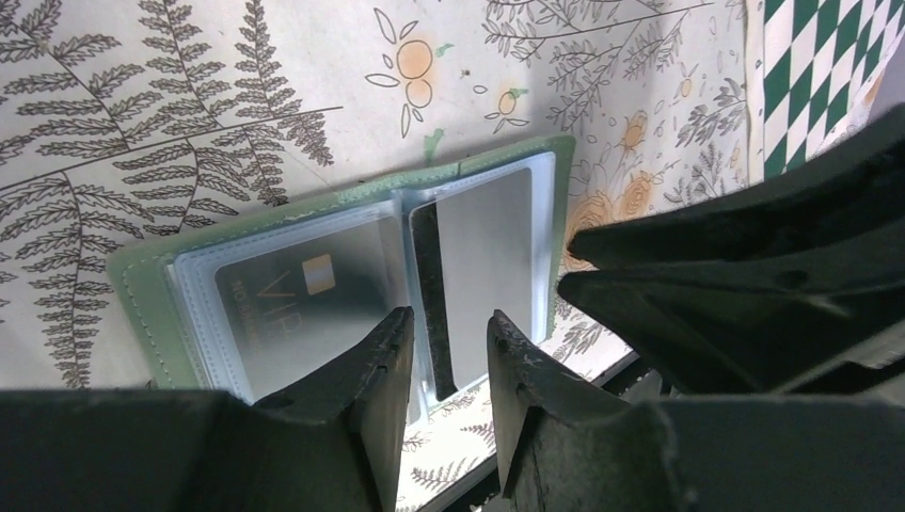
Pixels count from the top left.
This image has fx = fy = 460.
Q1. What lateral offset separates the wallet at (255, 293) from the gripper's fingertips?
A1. 2.0 in left, more or less.

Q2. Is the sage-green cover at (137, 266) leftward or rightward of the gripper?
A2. It's left for the sage-green cover at (137, 266).

